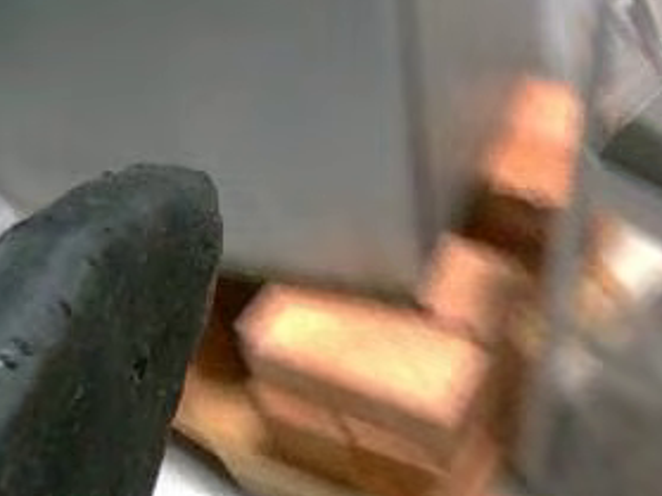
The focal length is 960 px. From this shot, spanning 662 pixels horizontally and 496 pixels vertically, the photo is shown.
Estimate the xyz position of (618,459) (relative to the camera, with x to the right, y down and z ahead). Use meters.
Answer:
(0.284, 0.209, 0.945)

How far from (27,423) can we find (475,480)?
0.88 metres

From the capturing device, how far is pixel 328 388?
2.827 feet

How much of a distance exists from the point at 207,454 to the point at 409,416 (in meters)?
0.28

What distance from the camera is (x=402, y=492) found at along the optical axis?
88.8cm

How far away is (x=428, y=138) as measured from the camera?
30.43 inches

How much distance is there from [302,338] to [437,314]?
12.2cm

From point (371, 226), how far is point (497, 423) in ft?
0.80

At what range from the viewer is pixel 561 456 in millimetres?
958

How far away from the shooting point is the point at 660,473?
0.93 meters

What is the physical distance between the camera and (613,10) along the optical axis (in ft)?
2.18

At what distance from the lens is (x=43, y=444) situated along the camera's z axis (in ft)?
0.23

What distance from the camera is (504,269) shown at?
0.89 m

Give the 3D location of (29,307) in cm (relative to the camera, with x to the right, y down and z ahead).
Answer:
(-2.1, 0.4, 7.0)

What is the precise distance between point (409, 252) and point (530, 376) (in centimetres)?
19.8

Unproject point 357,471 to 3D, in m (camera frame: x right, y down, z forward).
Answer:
(0.026, 0.202, 0.906)

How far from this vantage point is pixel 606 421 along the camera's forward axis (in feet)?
3.20
